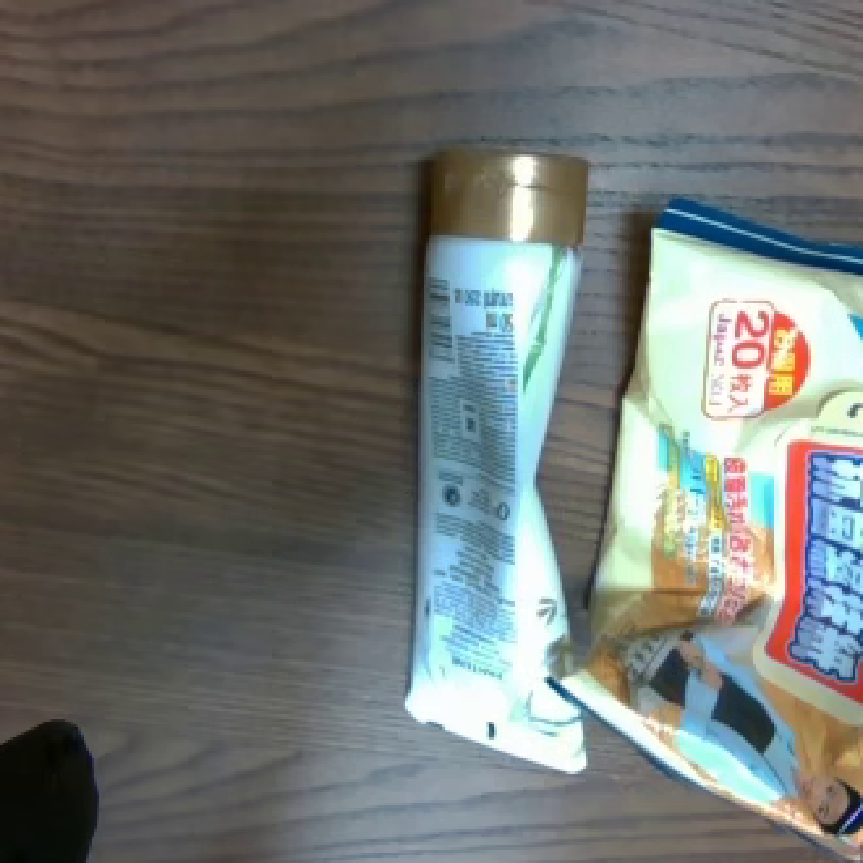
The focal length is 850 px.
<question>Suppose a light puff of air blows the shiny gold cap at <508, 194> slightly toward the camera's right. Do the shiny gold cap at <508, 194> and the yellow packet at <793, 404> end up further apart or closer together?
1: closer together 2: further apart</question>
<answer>1: closer together</answer>
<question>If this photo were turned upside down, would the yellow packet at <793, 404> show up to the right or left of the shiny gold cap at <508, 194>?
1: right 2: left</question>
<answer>2: left</answer>
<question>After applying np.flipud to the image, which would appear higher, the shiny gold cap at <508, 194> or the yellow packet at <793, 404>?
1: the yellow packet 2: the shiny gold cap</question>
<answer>1: the yellow packet</answer>
